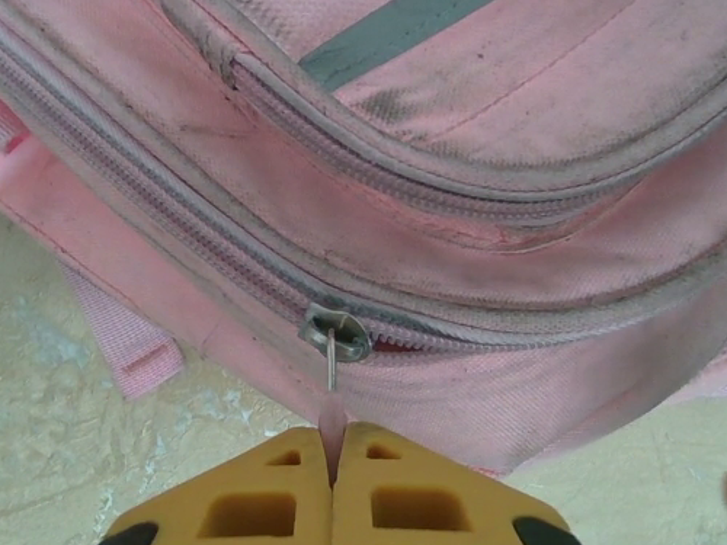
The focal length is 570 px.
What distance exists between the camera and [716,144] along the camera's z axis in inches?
5.02

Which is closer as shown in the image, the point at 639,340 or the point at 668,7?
the point at 668,7

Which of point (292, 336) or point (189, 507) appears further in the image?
point (292, 336)

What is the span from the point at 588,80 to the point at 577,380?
70mm

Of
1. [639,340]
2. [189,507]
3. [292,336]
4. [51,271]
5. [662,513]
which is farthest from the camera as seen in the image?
[662,513]

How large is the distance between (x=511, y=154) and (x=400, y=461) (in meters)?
0.06

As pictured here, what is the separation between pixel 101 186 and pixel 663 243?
120 millimetres

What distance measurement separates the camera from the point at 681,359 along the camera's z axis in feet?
0.52

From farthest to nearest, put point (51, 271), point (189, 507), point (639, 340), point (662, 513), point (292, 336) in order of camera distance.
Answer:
point (662, 513) > point (51, 271) > point (639, 340) > point (292, 336) > point (189, 507)

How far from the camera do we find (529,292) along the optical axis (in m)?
0.12

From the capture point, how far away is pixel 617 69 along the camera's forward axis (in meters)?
0.12

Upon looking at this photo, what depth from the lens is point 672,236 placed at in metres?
0.12

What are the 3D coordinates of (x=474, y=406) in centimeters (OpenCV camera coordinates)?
(2.5, 3.0, 13.0)

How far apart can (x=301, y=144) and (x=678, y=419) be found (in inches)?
9.76

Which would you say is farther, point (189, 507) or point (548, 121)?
point (548, 121)

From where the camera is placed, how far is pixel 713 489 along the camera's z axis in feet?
0.91

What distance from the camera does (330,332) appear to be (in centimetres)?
10.3

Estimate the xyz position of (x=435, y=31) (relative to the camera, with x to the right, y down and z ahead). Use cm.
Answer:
(1.4, -4.8, 11.2)

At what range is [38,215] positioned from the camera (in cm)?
15.5

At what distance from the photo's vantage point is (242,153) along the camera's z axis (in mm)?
113

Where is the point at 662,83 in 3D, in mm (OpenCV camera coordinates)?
(64, -40, 123)

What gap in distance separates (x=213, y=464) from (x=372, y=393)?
0.12 metres
